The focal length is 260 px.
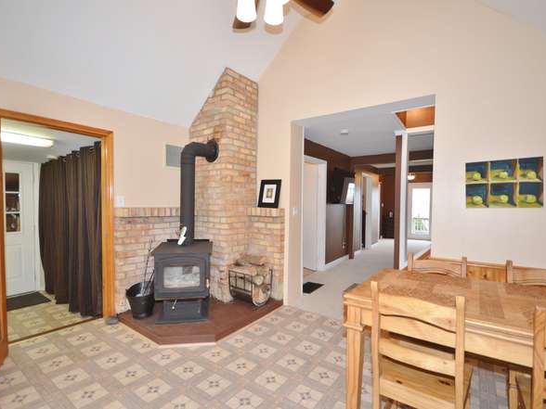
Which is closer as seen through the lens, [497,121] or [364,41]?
[497,121]

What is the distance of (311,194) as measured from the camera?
5.16m

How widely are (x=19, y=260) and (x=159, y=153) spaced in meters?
3.41

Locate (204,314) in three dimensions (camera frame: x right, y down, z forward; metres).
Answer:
(-0.72, 1.16, 2.75)

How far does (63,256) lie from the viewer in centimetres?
370

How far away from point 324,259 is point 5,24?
16.3 feet

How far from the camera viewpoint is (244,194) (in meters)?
3.36

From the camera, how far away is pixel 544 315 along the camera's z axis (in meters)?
0.98

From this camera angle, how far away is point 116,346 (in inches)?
92.0

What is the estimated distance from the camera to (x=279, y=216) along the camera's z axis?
10.7ft

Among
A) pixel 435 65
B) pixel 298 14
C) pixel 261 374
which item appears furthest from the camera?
pixel 298 14

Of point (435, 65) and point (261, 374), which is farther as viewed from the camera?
point (435, 65)

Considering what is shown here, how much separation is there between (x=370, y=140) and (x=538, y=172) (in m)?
2.65

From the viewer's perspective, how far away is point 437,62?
2.39m

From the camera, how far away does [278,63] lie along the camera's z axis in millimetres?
3368

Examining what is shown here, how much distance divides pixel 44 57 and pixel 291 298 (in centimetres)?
342

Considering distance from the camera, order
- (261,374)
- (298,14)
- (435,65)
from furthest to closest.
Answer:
(298,14)
(435,65)
(261,374)

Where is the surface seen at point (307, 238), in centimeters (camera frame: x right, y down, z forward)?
(69, 68, 519)

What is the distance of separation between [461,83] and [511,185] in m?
0.96

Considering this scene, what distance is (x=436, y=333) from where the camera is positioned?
118 centimetres

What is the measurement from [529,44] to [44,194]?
630cm

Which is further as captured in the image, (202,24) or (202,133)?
(202,133)

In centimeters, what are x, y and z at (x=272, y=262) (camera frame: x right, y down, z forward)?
(-1, 73, 331)
